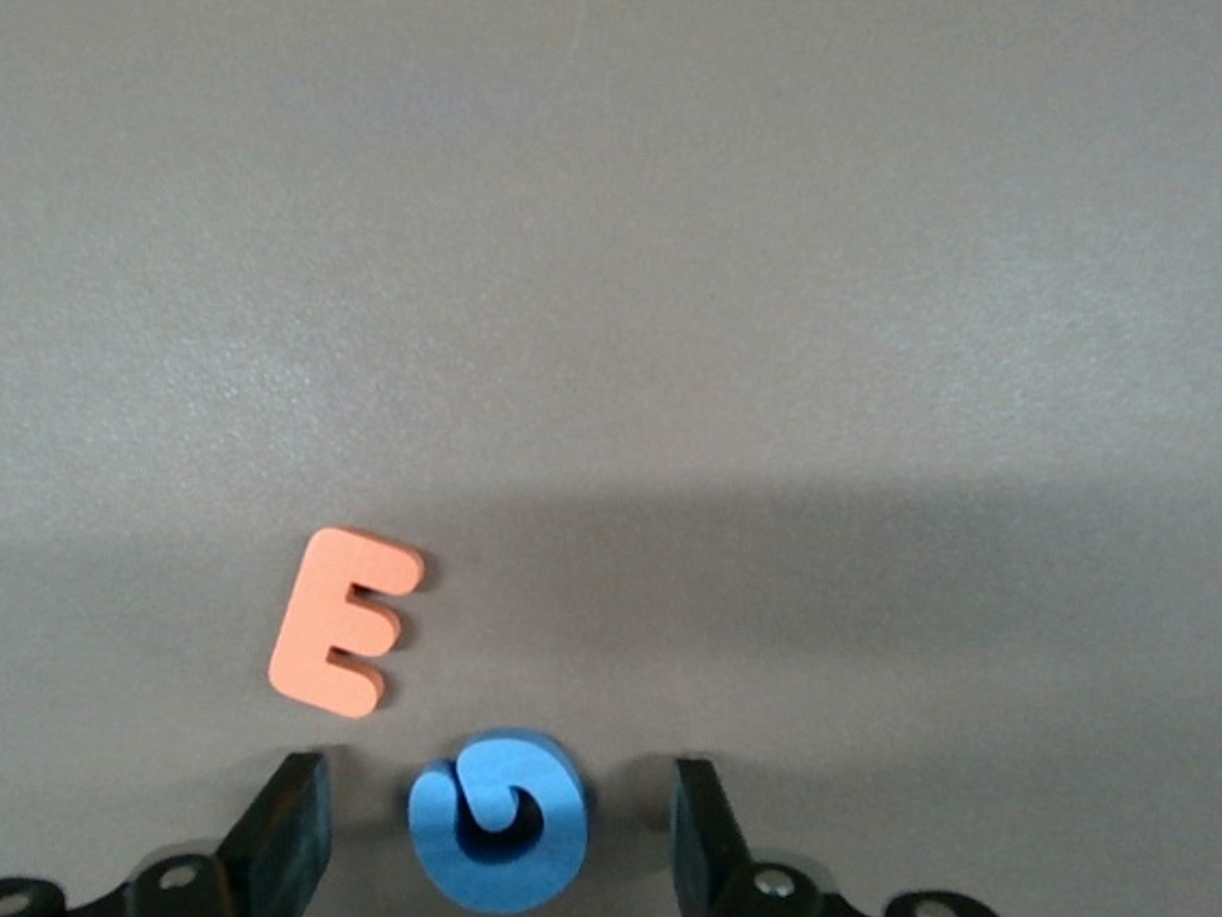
- open gripper how much for the round blue toy letter?
- 32 millimetres
